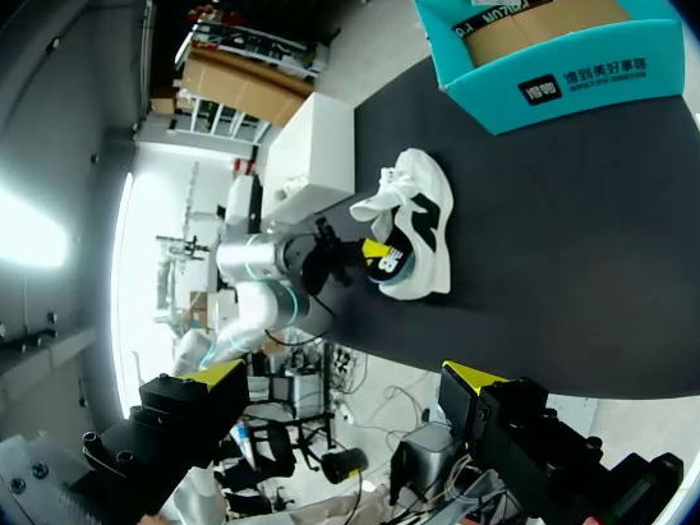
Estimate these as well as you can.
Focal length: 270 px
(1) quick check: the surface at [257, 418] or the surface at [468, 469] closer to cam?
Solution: Of the surface at [257, 418] and the surface at [468, 469], the one in front from the camera's view is the surface at [468, 469].
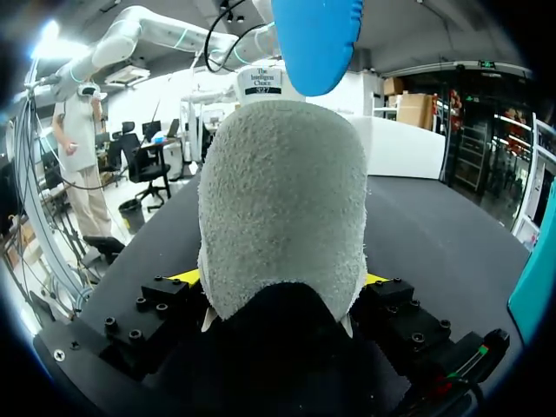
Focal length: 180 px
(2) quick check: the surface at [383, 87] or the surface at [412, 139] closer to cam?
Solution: Of the surface at [383, 87] and the surface at [412, 139], the one in front from the camera's view is the surface at [412, 139].
